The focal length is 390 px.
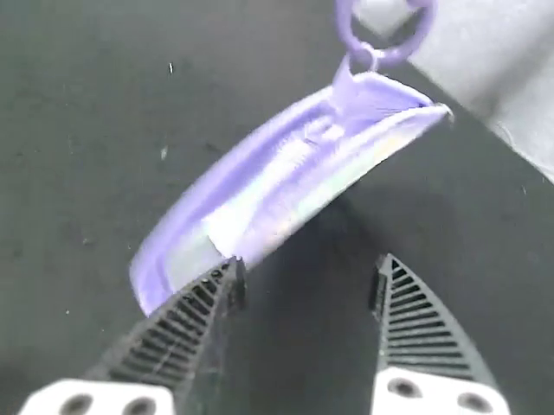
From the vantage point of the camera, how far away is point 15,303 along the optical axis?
26.2 centimetres

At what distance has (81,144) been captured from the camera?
340mm

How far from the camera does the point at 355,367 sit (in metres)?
0.28

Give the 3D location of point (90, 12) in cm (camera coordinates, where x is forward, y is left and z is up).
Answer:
(43.4, 20.2, 21.1)

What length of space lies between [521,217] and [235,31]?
369 millimetres

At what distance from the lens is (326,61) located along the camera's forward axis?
1.513 feet

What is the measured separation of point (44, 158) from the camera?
32.6cm

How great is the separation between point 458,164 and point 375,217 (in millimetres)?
126

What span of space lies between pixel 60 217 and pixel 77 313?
79 mm

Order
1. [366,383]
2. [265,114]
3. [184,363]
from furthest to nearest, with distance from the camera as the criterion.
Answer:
[265,114] → [366,383] → [184,363]

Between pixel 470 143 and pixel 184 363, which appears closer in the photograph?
pixel 184 363

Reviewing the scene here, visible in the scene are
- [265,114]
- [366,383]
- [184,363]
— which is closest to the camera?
[184,363]

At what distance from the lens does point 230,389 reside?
0.26m

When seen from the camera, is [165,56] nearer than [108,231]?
No

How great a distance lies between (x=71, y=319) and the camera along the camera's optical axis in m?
0.26

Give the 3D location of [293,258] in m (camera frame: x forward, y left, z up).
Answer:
(0.317, -0.017, -0.046)

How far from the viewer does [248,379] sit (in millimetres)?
262

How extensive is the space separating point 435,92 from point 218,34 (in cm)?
26.7

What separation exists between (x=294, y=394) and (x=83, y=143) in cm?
26.6

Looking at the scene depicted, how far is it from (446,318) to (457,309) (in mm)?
251

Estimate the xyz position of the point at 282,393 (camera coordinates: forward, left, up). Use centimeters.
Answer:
(26.1, -0.7, -12.8)

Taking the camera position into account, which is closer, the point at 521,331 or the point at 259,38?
the point at 521,331

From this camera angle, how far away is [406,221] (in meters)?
0.36
